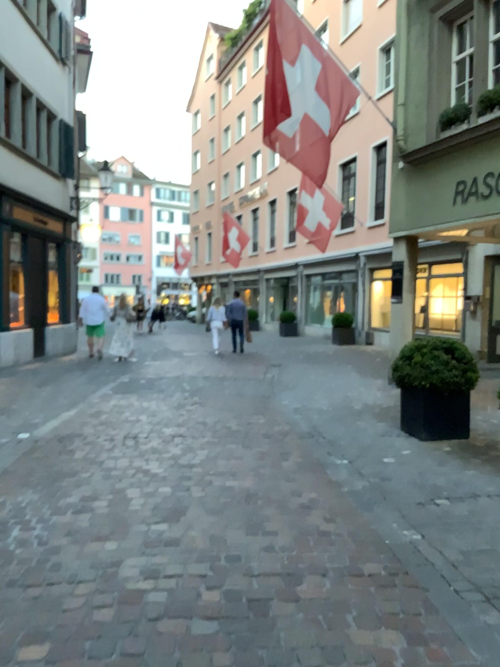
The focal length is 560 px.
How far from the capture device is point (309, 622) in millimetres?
2289

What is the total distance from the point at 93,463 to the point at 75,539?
4.60 ft

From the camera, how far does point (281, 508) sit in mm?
3541

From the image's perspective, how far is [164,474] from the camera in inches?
162

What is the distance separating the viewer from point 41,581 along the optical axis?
2.55 meters

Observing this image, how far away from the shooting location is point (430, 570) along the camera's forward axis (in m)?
2.83

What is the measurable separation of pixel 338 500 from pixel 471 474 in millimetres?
1283

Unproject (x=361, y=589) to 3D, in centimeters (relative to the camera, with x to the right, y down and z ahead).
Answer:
(52, 121, 259)

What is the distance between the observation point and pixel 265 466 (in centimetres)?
441

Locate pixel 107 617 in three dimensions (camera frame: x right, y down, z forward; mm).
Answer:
(-575, 1177, 2264)

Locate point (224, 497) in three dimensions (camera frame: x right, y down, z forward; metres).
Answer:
(-0.16, 1.12, 3.67)

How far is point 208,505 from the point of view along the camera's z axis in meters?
3.52

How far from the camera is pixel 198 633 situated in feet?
7.17

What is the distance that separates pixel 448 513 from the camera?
359 centimetres
